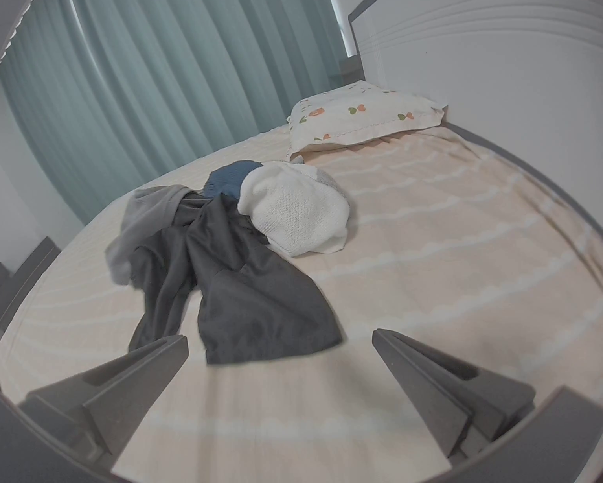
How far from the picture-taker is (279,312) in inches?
7.95

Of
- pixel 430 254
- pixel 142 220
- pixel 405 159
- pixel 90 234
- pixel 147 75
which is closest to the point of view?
pixel 430 254

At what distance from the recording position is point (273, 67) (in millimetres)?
1041

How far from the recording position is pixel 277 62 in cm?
102.2

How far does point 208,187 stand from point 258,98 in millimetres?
1154

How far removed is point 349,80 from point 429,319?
1.228 metres

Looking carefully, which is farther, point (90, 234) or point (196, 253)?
point (90, 234)

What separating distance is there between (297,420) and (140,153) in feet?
6.530

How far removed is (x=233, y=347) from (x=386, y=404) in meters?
0.147

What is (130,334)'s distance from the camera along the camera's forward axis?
23.6 cm

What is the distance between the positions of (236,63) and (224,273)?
1.423 m

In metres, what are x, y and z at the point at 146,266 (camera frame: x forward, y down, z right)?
(0.270, 0.042, -0.248)

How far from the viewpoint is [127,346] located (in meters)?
0.220

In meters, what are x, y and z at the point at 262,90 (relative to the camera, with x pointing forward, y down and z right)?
(1.123, -0.988, -0.230)

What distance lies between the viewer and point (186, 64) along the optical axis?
3.054 ft

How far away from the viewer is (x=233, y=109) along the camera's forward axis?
1.186m

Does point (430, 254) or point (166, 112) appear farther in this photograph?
point (166, 112)

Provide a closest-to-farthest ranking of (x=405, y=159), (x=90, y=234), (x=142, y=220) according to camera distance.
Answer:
(x=142, y=220), (x=405, y=159), (x=90, y=234)

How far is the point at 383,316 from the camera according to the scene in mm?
186

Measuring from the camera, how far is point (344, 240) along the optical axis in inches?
10.64

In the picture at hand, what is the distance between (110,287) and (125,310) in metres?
0.139

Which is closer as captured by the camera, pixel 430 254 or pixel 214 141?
pixel 430 254

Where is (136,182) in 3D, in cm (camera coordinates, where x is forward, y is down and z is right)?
(147.3, -54.7, -151.2)
